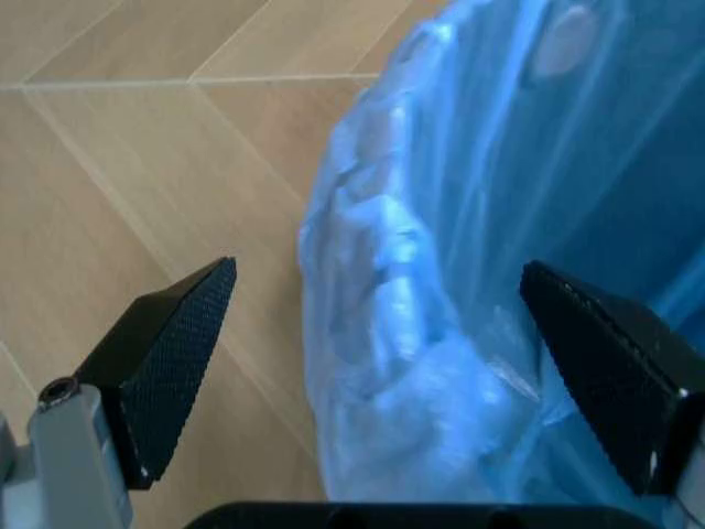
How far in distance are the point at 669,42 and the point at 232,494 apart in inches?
14.64

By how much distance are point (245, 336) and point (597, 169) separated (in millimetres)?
296

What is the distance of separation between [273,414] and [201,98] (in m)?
0.287

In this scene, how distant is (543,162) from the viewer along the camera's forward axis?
8.59 inches

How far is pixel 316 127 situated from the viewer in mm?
411

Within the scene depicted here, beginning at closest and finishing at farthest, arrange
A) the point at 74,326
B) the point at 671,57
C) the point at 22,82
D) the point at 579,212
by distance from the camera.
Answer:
the point at 671,57 < the point at 579,212 < the point at 74,326 < the point at 22,82

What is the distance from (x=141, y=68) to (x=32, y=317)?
0.784 ft

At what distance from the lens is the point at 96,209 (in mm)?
361

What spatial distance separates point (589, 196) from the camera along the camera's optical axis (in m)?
0.221

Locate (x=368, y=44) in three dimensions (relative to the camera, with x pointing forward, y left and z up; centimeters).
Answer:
(45.6, -2.4, 21.3)

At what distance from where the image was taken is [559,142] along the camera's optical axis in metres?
0.213

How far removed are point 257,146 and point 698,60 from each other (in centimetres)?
35.8

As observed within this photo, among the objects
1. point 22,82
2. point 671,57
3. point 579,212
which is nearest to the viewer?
point 671,57

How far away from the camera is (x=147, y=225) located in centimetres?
36.0

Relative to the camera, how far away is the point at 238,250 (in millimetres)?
361

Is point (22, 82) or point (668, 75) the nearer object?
point (668, 75)

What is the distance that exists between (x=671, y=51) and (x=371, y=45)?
0.337 meters

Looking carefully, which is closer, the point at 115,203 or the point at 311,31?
the point at 115,203

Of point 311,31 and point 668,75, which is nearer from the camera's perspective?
point 668,75

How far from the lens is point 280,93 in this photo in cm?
42.4

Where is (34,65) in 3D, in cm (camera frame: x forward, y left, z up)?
(41.4, 37.3, 17.6)

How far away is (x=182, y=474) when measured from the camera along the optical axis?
304 mm

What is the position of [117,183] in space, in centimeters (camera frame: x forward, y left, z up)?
(37.2, 24.7, 6.5)
